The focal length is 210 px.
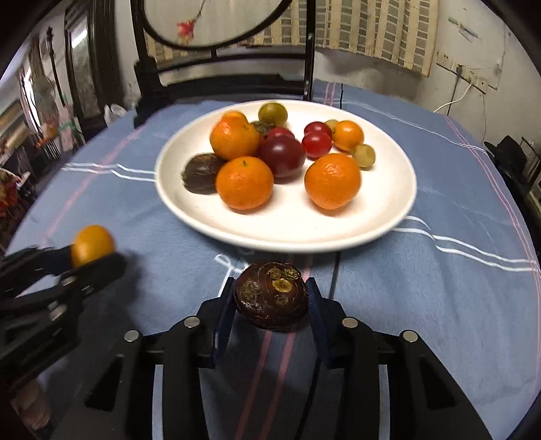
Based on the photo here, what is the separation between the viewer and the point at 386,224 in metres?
0.119

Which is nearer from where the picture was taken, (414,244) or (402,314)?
(402,314)

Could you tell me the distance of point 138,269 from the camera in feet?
0.466

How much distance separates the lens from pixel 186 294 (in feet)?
0.433

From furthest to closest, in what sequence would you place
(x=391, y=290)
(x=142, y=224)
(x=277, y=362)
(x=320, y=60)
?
(x=320, y=60)
(x=142, y=224)
(x=391, y=290)
(x=277, y=362)

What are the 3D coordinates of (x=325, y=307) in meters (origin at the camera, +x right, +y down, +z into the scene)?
(0.026, 0.037, 0.092)

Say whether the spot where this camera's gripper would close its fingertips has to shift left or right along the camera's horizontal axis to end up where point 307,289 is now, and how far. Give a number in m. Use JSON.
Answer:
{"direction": "right", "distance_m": 0.019}

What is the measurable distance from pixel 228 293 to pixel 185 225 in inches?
3.43

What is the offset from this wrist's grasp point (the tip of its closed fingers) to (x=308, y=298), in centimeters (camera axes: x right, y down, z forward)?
(1.9, 0.1, -2.0)

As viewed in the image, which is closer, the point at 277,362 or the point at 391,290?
the point at 277,362

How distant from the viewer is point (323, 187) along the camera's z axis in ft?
0.465

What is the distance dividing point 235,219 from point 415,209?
0.174 metres

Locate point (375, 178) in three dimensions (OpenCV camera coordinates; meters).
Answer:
(0.106, -0.053, 0.190)

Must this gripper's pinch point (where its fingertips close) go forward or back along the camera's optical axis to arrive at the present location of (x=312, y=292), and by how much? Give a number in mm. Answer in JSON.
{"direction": "back", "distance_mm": 23}

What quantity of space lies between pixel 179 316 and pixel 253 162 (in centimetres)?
12.0

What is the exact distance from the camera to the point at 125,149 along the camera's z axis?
0.262m

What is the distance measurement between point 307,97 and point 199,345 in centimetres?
32.5

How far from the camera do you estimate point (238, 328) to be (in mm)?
120

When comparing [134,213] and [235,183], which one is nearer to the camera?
[235,183]

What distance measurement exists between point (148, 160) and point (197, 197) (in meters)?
0.136

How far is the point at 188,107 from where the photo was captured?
341 millimetres

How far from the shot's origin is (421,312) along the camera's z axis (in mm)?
115

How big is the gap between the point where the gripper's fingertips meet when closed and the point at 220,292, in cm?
3.7

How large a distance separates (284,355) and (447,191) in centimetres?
26.5

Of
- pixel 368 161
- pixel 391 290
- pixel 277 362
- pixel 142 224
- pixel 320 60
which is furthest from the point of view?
pixel 320 60

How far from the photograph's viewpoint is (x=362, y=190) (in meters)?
0.183

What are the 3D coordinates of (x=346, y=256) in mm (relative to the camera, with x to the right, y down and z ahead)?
(56, 19, 147)
